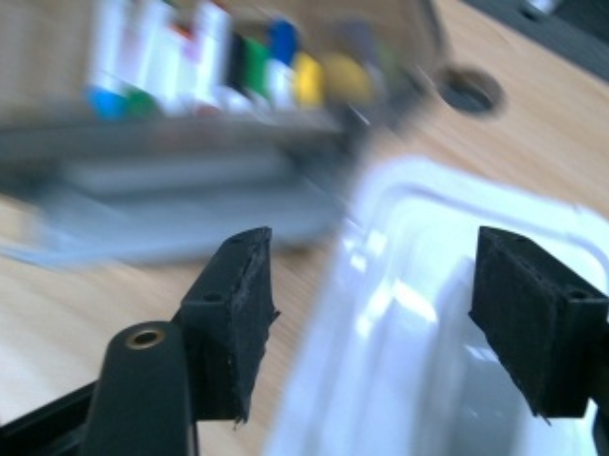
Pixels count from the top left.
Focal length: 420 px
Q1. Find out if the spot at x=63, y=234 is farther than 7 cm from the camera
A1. yep

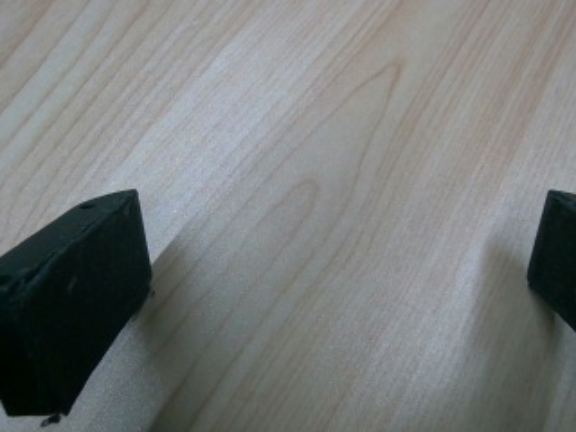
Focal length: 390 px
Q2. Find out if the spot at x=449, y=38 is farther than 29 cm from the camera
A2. nope

